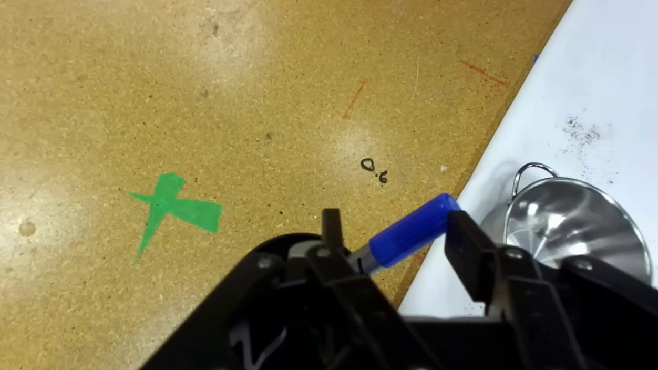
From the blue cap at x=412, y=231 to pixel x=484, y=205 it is 0.21 metres.
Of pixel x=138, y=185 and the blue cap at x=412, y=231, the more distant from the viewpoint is pixel x=138, y=185.
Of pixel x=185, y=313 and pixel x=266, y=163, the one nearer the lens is pixel x=185, y=313.
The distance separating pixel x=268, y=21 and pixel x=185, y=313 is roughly 0.28 metres.
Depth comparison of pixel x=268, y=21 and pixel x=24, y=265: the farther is pixel x=268, y=21.
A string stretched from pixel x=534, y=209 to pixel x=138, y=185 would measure 0.33 metres.
